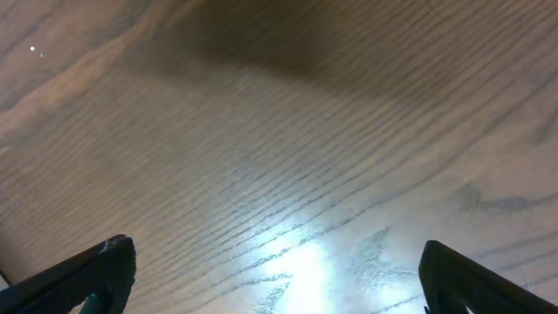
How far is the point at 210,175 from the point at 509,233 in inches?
7.69

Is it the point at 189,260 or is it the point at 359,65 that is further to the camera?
the point at 189,260

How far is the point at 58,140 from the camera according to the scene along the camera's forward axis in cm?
19.4

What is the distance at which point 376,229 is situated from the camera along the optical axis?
19.4 cm

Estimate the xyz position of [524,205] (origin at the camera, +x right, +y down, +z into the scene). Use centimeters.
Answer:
(15.4, 3.0, 18.6)

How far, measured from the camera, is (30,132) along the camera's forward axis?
0.194 metres

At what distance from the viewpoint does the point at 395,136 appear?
0.596 feet

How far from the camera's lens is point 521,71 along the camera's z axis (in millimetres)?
171

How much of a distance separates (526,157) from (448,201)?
0.171 feet

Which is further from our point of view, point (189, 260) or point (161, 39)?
point (189, 260)

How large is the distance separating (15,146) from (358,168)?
0.230 metres

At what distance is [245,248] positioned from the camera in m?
0.201

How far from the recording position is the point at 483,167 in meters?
0.183

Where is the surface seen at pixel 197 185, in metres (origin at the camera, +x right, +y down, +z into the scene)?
(-0.054, 0.019, 0.194)

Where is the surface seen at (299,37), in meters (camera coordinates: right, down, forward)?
(0.012, -0.070, 0.173)

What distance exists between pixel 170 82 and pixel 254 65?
54 millimetres

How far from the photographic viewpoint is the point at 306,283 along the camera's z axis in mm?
204

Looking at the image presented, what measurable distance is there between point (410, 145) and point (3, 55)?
265 mm

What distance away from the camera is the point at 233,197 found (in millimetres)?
195

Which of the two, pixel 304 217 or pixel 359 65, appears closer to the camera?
pixel 359 65

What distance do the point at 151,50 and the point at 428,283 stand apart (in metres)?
0.185
